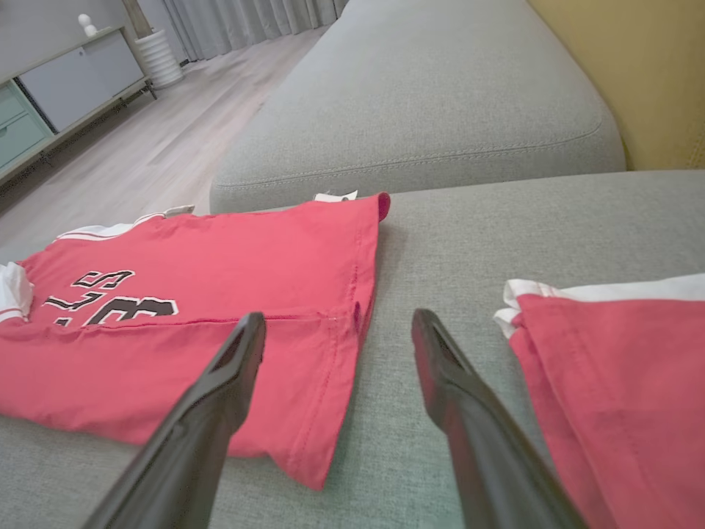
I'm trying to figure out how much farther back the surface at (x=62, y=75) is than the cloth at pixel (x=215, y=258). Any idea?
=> 1703 mm
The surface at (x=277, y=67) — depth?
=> 2438 mm
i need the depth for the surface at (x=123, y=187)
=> 1555 mm
